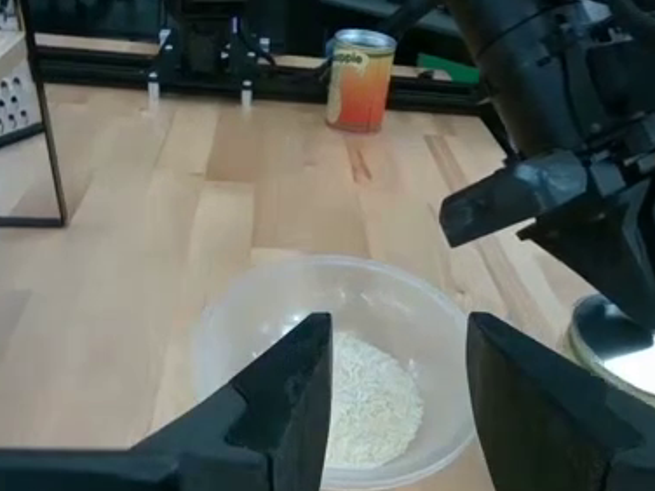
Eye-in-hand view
Edge to edge, how wide is the can near (364, 47)?
approximately 6.4 cm
Let me know the depth of the can near (364, 47).
approximately 58.3 cm
How long is the can near (364, 47) please?
approximately 10.9 cm
